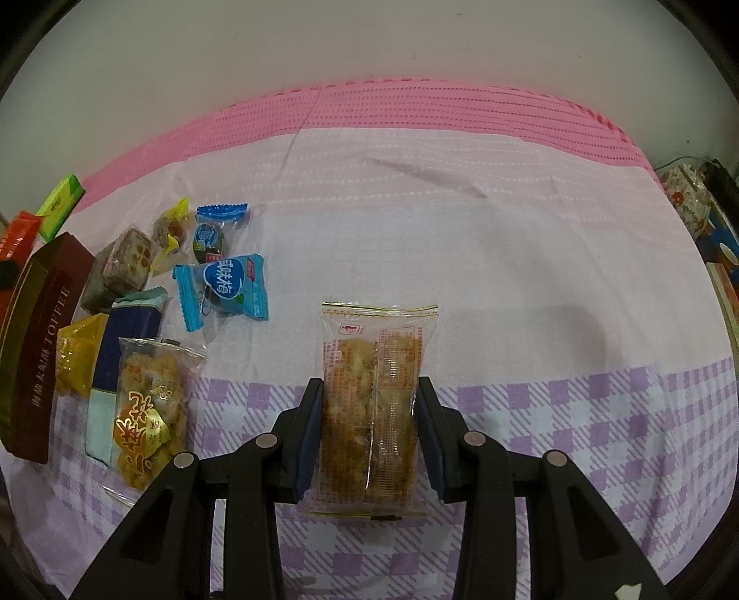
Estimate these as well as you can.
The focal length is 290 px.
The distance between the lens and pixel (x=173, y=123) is 0.316 m.
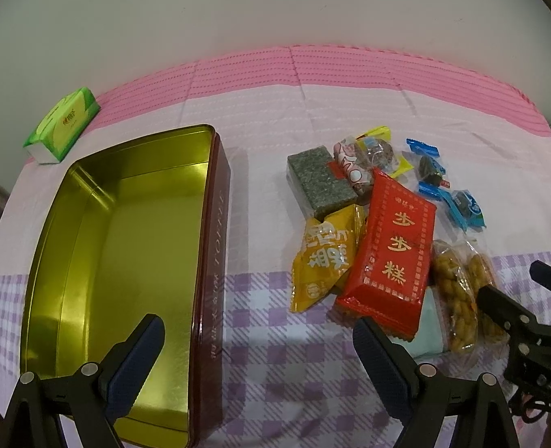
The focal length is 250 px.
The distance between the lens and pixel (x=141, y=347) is 0.075 m.
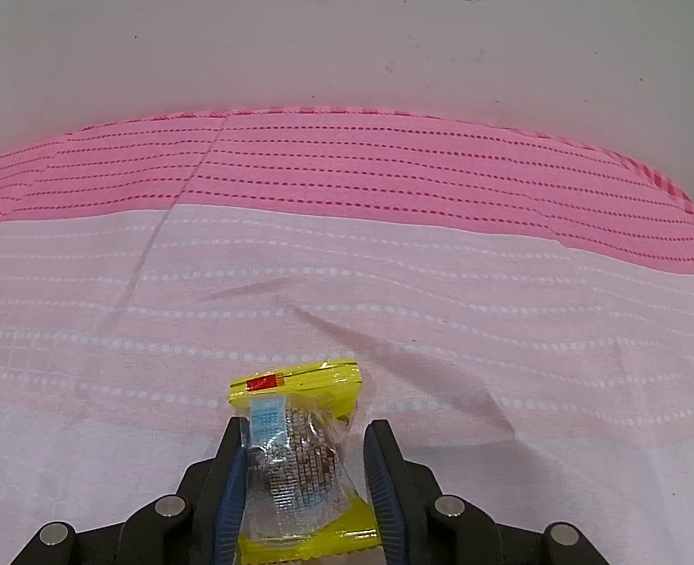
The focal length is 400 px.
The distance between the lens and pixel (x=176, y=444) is 0.114 m.
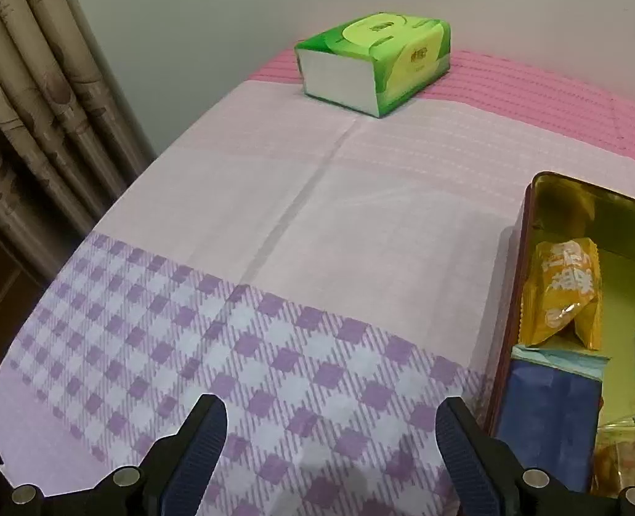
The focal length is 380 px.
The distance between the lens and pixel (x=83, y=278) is 0.264 m.
